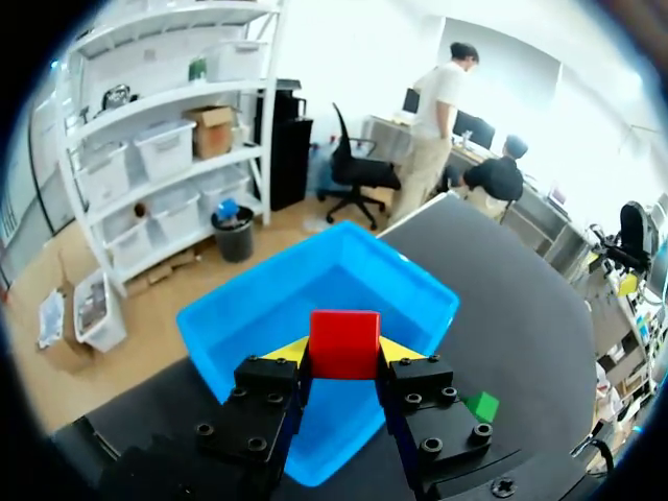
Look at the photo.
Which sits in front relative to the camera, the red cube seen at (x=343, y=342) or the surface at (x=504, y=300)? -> red cube seen at (x=343, y=342)
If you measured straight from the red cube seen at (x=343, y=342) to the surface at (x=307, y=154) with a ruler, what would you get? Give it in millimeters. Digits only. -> 1637
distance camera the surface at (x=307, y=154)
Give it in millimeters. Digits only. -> 1507
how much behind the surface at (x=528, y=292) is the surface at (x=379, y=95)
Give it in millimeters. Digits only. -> 1684
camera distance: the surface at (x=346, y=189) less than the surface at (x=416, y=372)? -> no
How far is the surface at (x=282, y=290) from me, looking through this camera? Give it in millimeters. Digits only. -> 240
